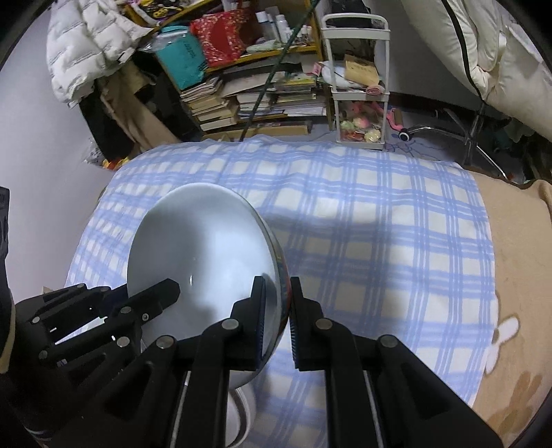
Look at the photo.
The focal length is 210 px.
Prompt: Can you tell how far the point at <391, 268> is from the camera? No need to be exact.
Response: The point at <391, 268> sits about 20 cm away.

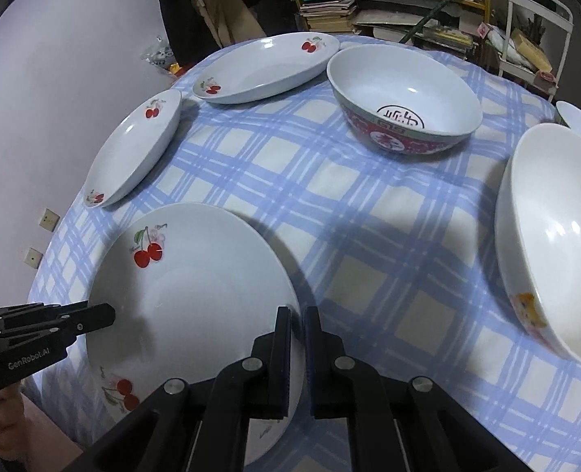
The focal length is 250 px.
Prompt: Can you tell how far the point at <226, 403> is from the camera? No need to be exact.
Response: The point at <226, 403> sits about 6 cm away.

